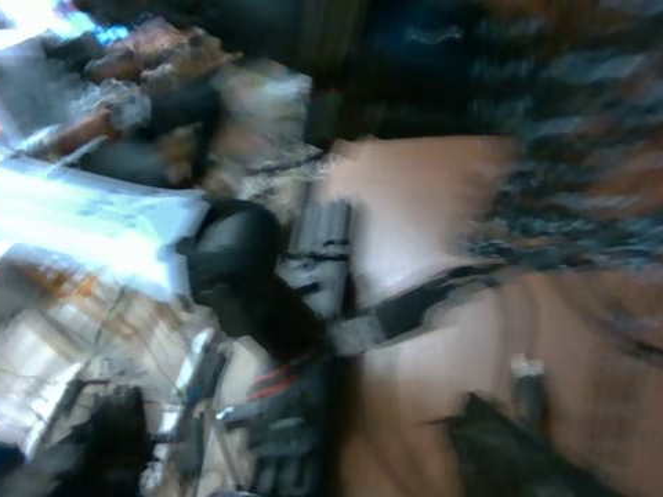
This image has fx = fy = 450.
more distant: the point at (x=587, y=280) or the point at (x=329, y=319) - The point at (x=329, y=319).
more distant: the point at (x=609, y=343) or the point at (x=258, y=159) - The point at (x=258, y=159).
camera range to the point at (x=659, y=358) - 272 mm.
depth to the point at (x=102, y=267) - 305 mm.
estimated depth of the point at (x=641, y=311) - 294 mm.
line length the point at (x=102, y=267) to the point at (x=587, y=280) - 341 mm.
